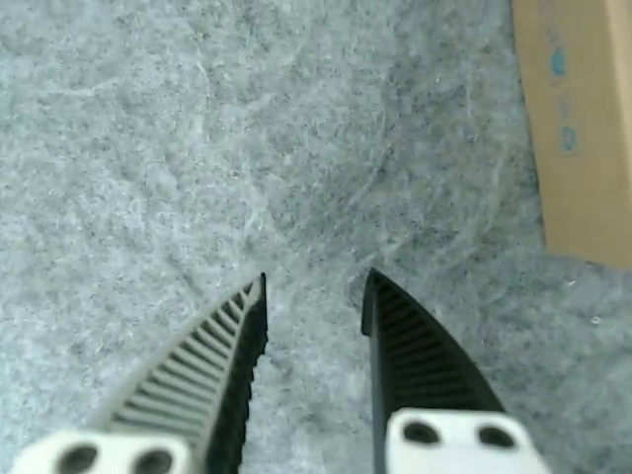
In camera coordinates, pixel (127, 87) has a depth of 15.6 centimeters.
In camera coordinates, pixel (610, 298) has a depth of 15.4 centimeters.
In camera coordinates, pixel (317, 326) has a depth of 15.9 centimeters.
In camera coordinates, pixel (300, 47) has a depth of 15.2 centimeters.
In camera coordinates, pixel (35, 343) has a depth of 16.6 centimeters.
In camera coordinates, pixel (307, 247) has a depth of 15.7 centimeters.
